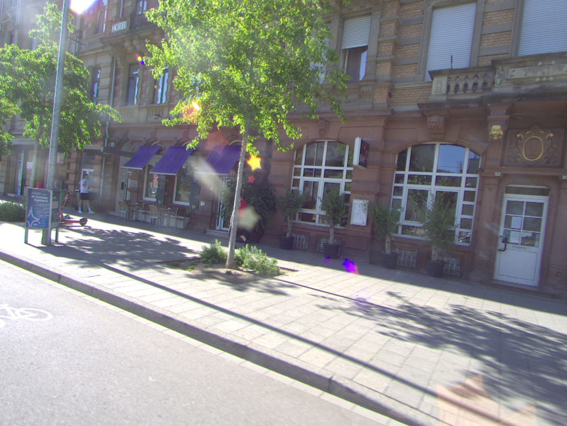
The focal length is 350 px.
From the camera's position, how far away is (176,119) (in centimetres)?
826

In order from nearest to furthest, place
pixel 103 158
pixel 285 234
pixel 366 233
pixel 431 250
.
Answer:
pixel 431 250 → pixel 366 233 → pixel 285 234 → pixel 103 158

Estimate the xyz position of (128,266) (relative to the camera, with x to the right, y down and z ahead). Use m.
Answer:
(-3.08, 1.03, 6.96)

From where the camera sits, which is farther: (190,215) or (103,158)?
(103,158)

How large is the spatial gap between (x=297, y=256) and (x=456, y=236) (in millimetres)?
4537

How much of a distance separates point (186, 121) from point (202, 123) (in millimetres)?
765

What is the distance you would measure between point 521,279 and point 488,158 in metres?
3.23

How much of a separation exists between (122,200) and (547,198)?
60.8ft

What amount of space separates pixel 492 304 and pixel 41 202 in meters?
10.2

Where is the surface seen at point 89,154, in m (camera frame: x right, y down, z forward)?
(-9.74, -2.82, 17.74)

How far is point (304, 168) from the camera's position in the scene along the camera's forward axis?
41.0 ft

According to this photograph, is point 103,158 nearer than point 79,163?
Yes

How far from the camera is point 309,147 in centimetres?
1510

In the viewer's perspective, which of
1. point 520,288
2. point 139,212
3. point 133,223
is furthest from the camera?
point 139,212

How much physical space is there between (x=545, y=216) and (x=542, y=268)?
1.30 m

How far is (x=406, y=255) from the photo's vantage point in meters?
10.8

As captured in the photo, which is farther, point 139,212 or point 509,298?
point 139,212

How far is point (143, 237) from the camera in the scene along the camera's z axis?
1151 cm

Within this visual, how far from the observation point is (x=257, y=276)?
294 inches

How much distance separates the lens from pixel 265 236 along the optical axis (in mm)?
12860

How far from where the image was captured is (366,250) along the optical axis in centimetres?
1084

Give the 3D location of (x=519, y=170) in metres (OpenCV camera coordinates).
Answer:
(6.03, -1.03, 8.90)

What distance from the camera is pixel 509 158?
928cm
